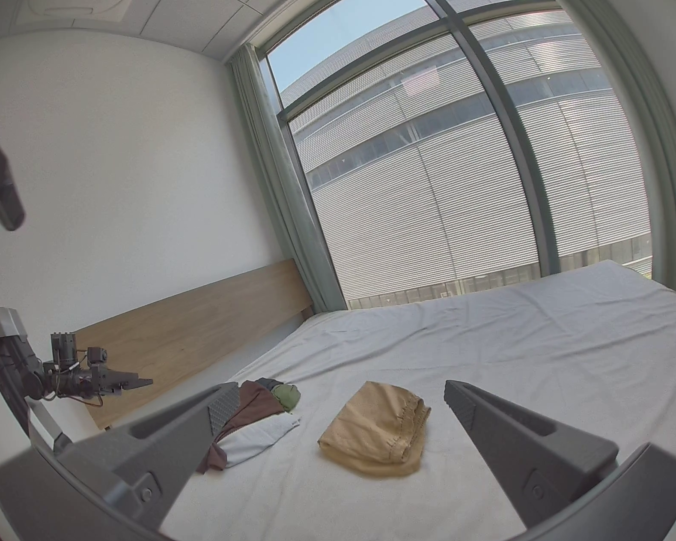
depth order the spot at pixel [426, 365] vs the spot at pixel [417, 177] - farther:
spot at pixel [417, 177]
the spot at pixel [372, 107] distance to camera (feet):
4.3
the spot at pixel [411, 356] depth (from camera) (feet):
2.5
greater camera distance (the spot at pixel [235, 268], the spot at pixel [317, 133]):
spot at pixel [317, 133]
